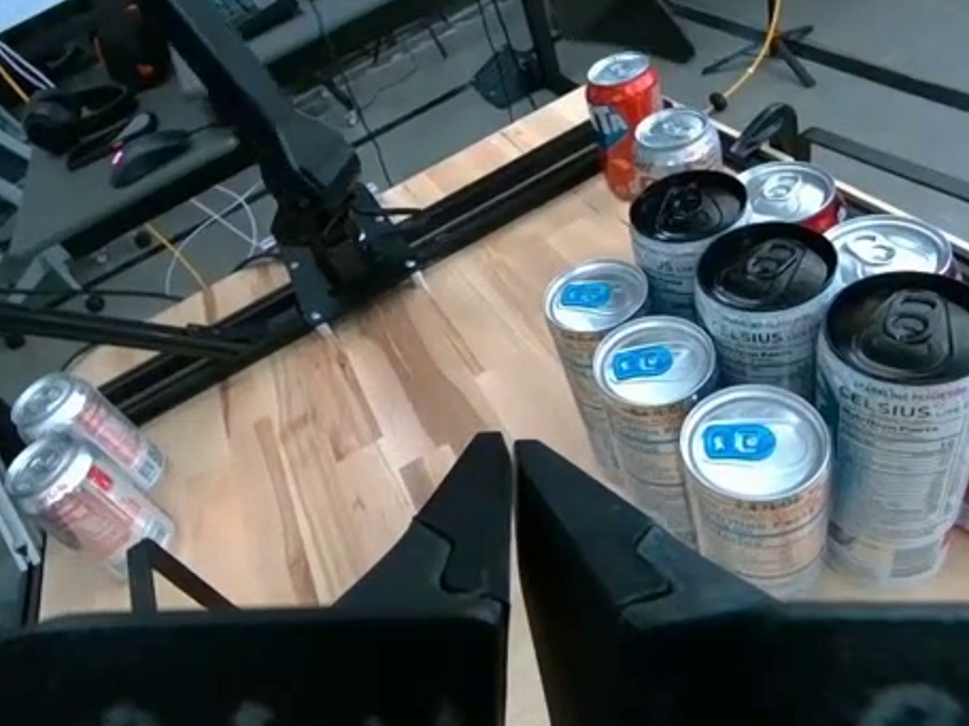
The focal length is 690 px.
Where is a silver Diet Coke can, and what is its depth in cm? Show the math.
Pixel: (60, 406)
Opposite edges: (20, 395), (164, 456)
Size in the image = √((164 - 20)² + (456 - 395)²) = 156 px
Physical size ≈ 12.7 cm
Distance = focal length × physical size / size in the image = 690 × 12.7 / 156 = 56.2 cm
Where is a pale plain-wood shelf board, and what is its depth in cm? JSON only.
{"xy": [311, 448], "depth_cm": 58.8}
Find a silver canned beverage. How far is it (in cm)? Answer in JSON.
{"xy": [755, 436], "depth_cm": 25.4}
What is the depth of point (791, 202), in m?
0.357
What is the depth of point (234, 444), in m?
0.622
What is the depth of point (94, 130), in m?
1.206
